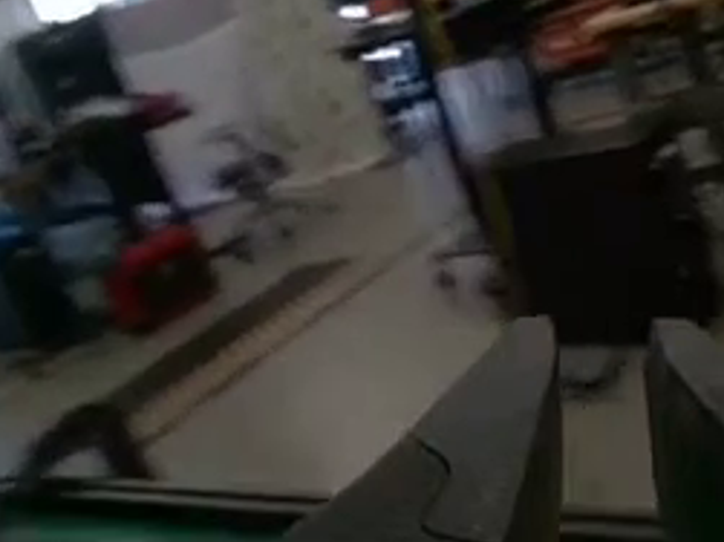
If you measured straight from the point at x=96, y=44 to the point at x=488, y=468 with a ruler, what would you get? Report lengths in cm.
Looks like 425.1 cm.
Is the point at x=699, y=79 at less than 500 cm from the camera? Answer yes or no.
yes
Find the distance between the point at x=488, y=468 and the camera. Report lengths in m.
Maybe 0.070 m.
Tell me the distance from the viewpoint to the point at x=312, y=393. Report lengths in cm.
About 281.5 cm from the camera.
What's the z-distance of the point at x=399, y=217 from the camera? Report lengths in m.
Its depth is about 4.333 m.
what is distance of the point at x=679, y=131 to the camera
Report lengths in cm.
Close to 255.4 cm.
